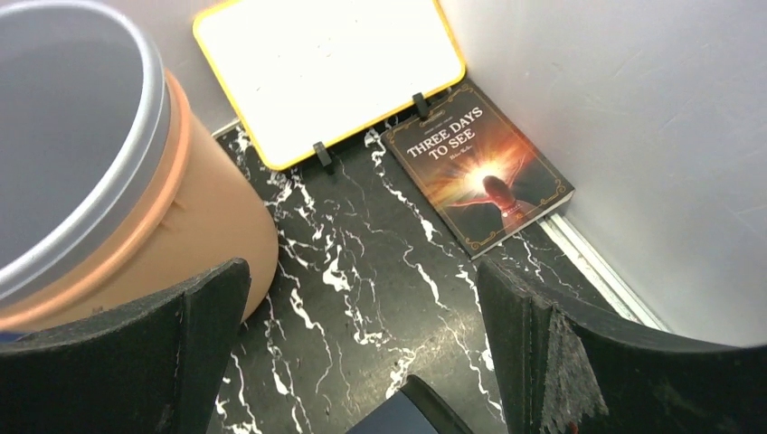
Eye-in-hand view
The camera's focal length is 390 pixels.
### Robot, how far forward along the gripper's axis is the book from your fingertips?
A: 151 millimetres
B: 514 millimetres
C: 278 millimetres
C

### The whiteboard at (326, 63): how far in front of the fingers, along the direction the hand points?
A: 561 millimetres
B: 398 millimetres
B

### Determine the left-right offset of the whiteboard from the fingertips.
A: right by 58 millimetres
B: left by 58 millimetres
B

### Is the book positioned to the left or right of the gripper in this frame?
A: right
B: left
A

